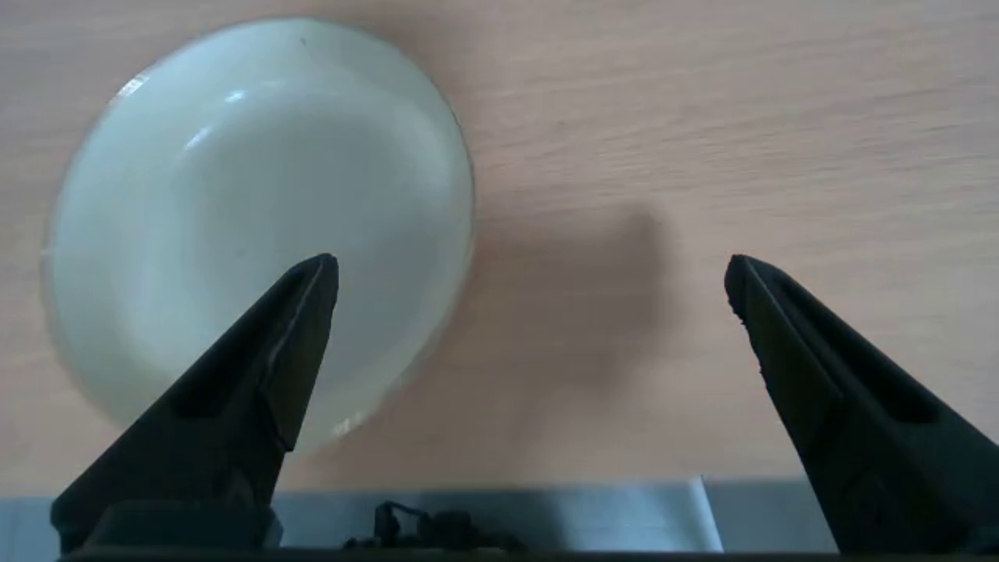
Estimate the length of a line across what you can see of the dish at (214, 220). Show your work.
Real span: about 14.1 cm
Edges: (60, 196), (470, 261)
Span in pixels = sqrt((470 - 60)^2 + (261 - 196)^2) = 415 px
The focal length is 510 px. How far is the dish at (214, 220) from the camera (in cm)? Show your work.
Distance = focal length * real span / span in pixels = 510 * 14.1 / 415 = 17.3 cm
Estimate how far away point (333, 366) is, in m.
0.16
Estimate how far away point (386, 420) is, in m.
0.16
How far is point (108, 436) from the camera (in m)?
0.17
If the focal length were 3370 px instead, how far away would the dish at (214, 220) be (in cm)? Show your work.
Distance = focal length * real span / span in pixels = 3370 * 14.1 / 415 = 114.5 cm
